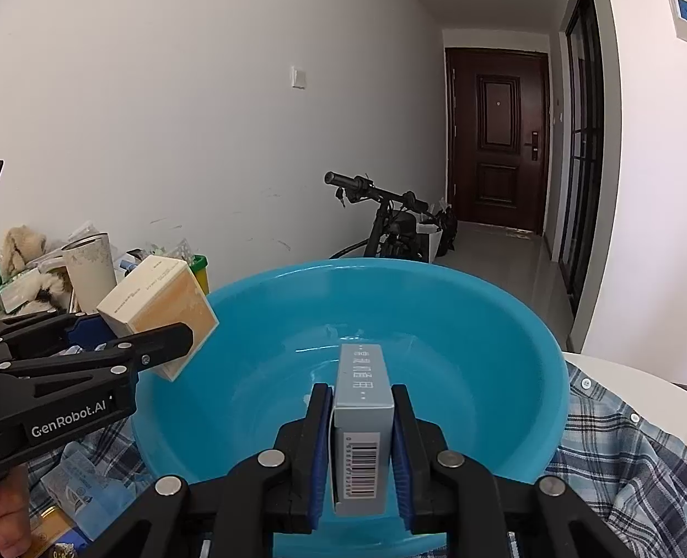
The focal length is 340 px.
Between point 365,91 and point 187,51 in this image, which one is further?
point 365,91

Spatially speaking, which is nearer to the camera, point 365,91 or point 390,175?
point 365,91

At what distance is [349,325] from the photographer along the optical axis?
0.41 metres

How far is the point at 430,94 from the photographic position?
9.374 ft

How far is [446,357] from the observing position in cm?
34.0

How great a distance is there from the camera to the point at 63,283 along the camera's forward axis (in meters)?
0.46

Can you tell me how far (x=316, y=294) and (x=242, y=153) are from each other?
0.82 m

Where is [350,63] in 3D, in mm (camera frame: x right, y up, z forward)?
(29, 1138, 1523)

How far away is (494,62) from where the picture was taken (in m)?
3.02

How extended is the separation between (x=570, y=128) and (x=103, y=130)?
10.441 feet

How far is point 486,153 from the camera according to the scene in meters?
3.50

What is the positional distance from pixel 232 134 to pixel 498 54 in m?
3.58

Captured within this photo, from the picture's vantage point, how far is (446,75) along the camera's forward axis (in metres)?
3.34

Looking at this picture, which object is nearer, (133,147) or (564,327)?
(133,147)

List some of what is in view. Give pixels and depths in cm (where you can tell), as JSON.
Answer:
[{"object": "plaid shirt", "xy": [659, 462]}, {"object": "basin", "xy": [466, 291], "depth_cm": 33.8}, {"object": "barcode", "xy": [361, 467], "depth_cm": 9.5}]

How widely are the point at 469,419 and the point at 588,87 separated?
256.6cm

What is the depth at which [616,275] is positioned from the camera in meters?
1.08

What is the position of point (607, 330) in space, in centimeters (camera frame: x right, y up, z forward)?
(118.2, -20.1, 116.7)
